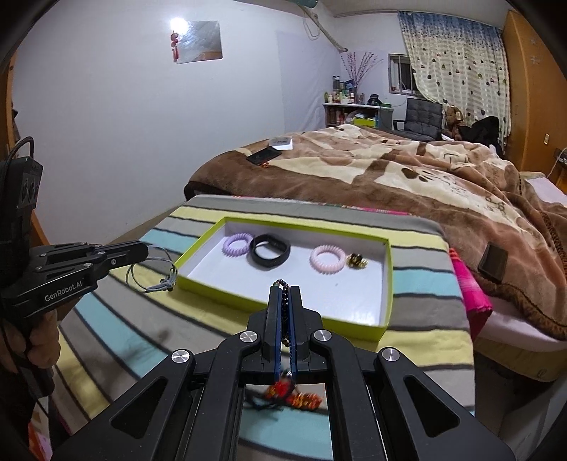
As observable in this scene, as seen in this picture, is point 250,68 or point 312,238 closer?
point 312,238

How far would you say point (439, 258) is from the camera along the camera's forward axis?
0.280 m

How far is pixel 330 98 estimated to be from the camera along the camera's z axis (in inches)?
86.38

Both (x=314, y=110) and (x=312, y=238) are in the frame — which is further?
(x=314, y=110)

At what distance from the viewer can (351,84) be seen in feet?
7.107

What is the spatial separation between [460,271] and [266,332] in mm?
436

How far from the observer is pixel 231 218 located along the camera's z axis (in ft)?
1.239

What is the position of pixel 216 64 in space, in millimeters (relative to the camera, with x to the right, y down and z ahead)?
(-510, -1349, 1237)

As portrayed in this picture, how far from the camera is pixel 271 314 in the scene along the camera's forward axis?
93 millimetres

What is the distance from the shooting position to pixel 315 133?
1.204 meters

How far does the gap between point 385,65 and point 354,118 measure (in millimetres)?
913

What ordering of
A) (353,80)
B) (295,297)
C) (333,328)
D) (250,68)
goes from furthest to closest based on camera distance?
(353,80), (250,68), (333,328), (295,297)

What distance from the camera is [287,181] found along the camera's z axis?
0.705 meters

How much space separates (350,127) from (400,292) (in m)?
1.516

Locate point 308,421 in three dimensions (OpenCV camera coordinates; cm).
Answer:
(2.4, 16.1, 14.1)

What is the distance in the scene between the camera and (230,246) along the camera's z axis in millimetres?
357

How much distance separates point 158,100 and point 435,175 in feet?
5.487
